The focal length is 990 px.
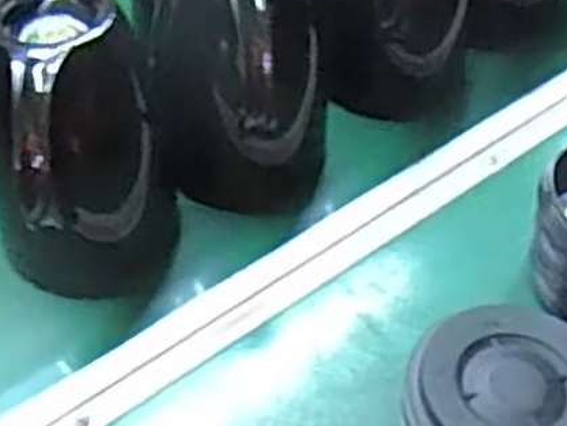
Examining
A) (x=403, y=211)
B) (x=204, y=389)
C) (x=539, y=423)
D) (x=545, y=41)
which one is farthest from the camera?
(x=545, y=41)

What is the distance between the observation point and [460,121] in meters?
0.81

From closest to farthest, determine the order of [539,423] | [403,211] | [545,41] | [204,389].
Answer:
[539,423]
[204,389]
[403,211]
[545,41]

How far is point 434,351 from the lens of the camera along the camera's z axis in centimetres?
60.2

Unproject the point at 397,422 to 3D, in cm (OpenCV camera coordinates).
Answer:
(7.1, 13.0, 62.7)

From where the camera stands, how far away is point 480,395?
586 millimetres

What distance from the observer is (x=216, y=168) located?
0.72 m

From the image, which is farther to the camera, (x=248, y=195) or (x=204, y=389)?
(x=248, y=195)

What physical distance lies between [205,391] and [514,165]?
299 millimetres

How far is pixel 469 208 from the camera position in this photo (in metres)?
0.74

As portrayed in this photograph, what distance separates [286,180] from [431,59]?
0.16m

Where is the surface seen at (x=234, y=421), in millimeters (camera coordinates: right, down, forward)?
(-32, 134, 644)

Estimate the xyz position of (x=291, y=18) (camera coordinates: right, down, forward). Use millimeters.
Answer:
(6, -132, 664)

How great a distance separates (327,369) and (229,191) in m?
0.16

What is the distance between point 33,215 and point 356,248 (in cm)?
24.5

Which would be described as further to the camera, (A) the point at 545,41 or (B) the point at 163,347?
(A) the point at 545,41

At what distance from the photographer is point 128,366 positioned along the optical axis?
63.7 cm

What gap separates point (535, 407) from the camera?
0.58m

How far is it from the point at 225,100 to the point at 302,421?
22.1 centimetres

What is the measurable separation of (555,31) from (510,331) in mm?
365

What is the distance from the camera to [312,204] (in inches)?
29.48

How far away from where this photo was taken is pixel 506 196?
0.75 metres
